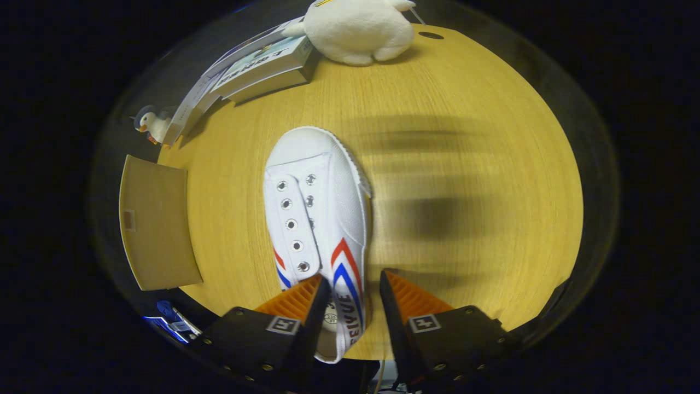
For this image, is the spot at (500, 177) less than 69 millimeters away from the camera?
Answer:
no
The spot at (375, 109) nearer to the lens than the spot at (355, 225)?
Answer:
no
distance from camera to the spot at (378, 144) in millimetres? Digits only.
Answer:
163
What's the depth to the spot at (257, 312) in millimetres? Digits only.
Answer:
68
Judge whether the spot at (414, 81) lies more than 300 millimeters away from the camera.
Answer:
no
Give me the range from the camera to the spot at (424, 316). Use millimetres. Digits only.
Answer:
68
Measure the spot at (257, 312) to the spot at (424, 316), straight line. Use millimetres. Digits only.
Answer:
86
